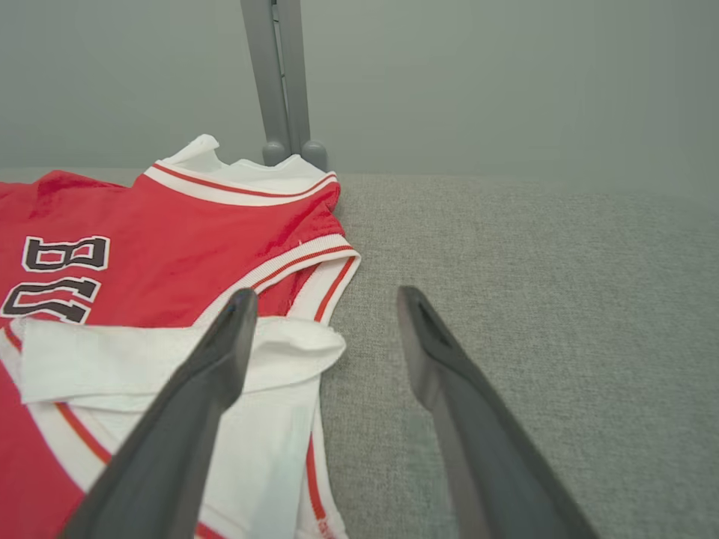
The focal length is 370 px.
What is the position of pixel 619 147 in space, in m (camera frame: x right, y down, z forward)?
(0.350, -0.166, 0.535)

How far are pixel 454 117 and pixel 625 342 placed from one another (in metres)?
0.414

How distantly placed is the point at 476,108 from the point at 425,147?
8.3 centimetres

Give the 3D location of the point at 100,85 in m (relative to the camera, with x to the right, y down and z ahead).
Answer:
(-0.391, -0.280, 0.504)

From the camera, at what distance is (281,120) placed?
541mm

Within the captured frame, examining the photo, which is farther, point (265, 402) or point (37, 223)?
point (37, 223)

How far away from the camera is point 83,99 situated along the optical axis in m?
0.520

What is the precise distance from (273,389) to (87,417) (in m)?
0.074

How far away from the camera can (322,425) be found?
0.145m

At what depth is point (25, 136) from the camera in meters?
0.569

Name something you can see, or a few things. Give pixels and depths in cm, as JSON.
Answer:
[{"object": "grey post", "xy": [272, 75], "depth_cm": 49.4}]

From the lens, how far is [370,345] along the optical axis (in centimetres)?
17.4

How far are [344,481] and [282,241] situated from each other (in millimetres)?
130

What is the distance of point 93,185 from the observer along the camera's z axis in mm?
250

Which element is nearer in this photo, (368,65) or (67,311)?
(67,311)

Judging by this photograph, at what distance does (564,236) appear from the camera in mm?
242

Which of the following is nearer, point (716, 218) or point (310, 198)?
point (310, 198)

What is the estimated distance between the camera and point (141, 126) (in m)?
0.552
